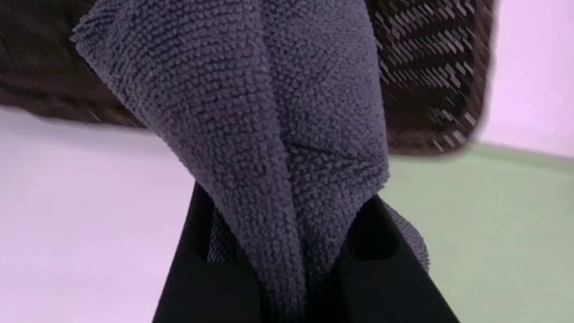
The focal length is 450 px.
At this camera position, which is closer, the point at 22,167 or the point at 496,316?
the point at 22,167

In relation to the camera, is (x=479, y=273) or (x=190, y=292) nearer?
(x=190, y=292)

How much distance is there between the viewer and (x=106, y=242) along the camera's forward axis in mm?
309

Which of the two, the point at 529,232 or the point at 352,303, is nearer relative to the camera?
the point at 352,303

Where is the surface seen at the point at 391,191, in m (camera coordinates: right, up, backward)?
(0.082, -0.024, -0.369)

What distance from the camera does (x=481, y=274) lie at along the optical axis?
1.269ft

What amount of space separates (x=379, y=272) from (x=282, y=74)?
38mm

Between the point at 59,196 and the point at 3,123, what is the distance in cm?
6.5

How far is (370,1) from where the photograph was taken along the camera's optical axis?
0.365 metres

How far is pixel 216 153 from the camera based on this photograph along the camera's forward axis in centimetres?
7.4

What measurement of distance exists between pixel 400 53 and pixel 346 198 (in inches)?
10.87

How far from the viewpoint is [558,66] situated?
0.427 metres

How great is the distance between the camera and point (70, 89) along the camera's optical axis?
21.6cm

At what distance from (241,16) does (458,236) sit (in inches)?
14.02

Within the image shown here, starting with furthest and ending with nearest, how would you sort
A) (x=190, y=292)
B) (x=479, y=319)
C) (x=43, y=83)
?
(x=479, y=319)
(x=43, y=83)
(x=190, y=292)

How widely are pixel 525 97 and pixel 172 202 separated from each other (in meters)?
0.321

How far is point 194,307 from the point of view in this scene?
70 mm

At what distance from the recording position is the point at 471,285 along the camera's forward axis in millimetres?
383

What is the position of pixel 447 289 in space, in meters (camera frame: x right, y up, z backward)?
(0.127, -0.102, -0.377)

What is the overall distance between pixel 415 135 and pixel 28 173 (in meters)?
0.259

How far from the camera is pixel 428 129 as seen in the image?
275 mm

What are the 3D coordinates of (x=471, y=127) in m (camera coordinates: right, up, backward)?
(0.109, 0.021, -0.279)

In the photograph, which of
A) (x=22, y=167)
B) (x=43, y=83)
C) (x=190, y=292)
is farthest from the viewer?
(x=22, y=167)
